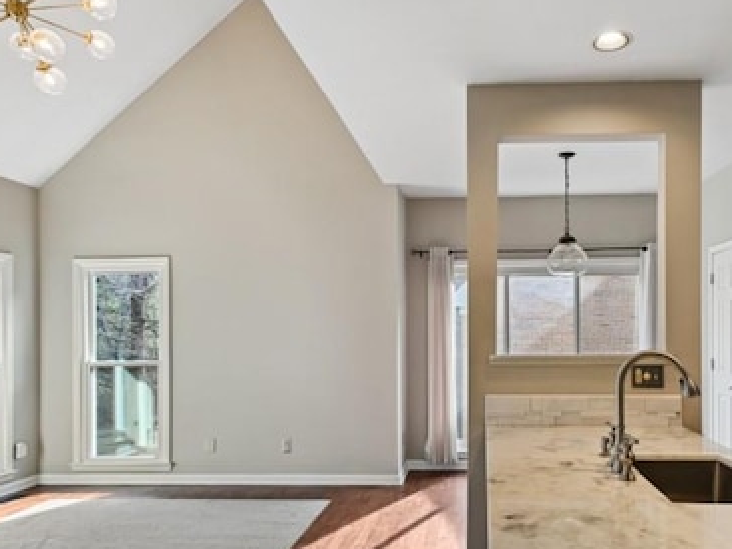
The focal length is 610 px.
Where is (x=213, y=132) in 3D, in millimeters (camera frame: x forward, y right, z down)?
(5706, -1295, -1228)

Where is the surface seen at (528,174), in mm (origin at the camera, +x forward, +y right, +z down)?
(4951, 1348, -824)

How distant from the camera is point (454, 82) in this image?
304 centimetres

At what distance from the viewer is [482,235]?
2923 millimetres

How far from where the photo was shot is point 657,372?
8.82ft

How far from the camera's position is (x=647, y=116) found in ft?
9.29

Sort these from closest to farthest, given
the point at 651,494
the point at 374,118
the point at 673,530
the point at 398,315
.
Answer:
the point at 673,530 → the point at 651,494 → the point at 374,118 → the point at 398,315

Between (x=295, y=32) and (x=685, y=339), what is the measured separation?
2226 mm

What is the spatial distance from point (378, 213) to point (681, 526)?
443cm

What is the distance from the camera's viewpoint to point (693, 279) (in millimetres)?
2690

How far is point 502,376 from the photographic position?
2852 millimetres

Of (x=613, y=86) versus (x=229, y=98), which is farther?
(x=229, y=98)

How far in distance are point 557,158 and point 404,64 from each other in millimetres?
1999

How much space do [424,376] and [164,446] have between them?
2.40 metres

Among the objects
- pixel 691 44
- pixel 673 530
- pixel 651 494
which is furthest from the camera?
pixel 691 44

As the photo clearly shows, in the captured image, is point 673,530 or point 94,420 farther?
point 94,420

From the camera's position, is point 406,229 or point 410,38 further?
point 406,229

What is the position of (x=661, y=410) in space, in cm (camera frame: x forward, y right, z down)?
(262, 137, 63)

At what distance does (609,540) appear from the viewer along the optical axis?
3.63 feet

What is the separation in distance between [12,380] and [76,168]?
6.32 ft

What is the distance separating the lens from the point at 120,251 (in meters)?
5.82

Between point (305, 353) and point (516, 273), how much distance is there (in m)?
2.13

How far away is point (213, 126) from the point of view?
571 cm
